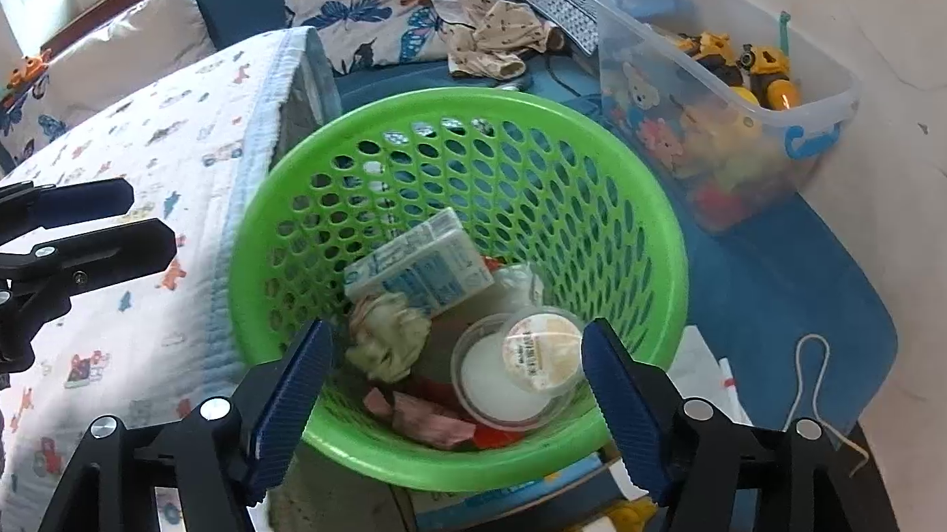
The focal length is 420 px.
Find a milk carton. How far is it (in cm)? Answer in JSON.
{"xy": [419, 270], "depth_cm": 32.5}
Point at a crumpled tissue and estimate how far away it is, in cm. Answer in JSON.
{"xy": [388, 338], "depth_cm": 30.5}
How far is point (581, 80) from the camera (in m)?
0.88
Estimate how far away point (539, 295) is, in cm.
38.1
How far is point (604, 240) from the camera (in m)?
0.30
